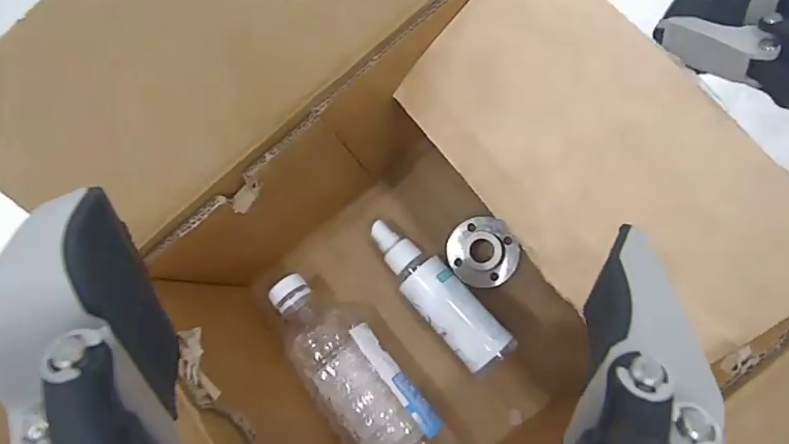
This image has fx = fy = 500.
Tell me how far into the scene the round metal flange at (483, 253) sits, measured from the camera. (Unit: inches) Around 15.0 in
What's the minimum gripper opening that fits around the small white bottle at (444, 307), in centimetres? Around 3.8 cm
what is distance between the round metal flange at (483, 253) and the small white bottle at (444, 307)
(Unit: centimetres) Around 5.4 cm
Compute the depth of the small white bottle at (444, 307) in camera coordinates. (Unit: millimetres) Around 362 mm
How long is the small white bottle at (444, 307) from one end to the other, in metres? Around 0.137 m
